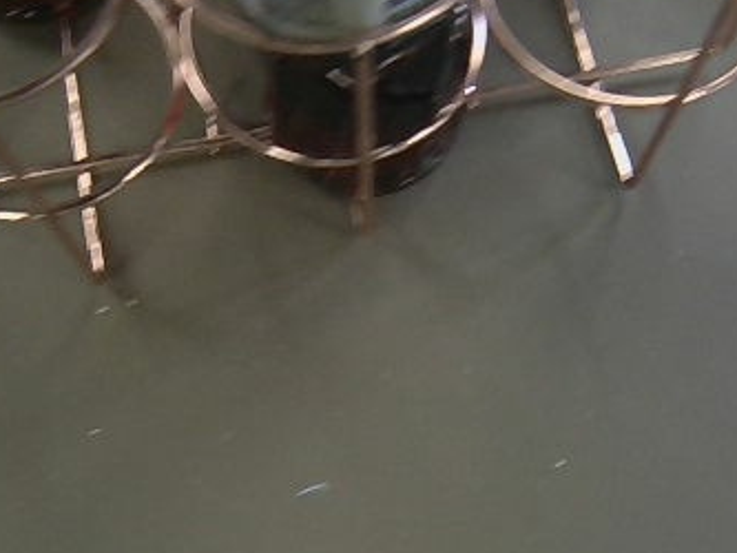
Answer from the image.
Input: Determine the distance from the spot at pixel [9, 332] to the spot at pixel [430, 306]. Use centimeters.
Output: It comes to 13.8 cm.
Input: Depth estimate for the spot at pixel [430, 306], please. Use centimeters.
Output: 33.7 cm from the camera.
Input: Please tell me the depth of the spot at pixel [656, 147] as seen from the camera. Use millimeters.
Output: The depth is 346 mm.
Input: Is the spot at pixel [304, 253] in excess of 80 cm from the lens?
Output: no
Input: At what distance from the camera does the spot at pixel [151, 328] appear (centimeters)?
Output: It's roughly 33.4 cm from the lens.
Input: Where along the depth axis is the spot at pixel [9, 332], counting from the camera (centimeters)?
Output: The camera is 33.3 cm from the spot at pixel [9, 332].
